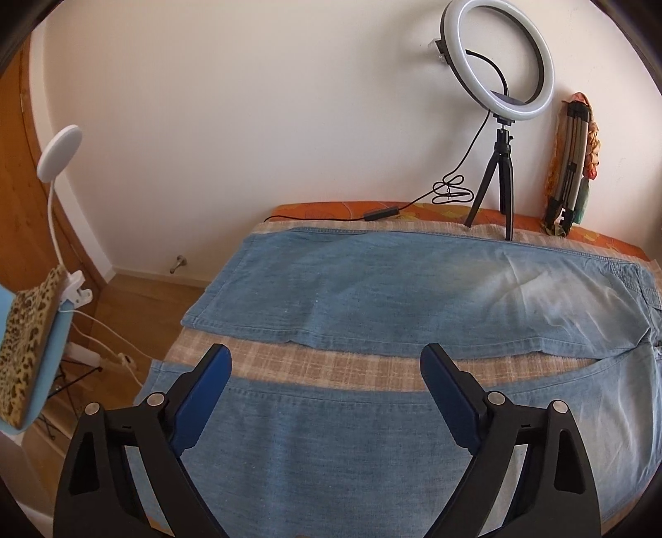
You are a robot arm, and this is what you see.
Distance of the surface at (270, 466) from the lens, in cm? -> 18.3 cm
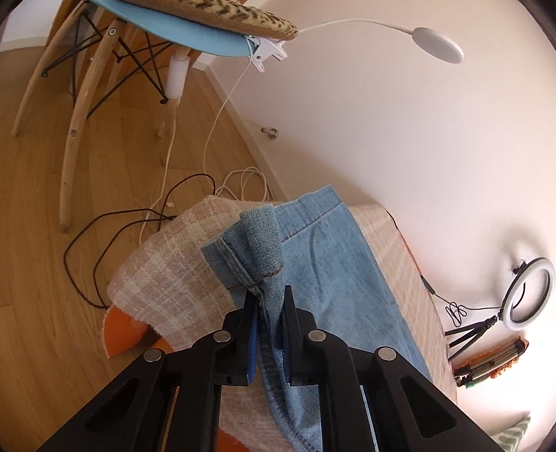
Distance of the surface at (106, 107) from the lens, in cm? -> 50.3 cm
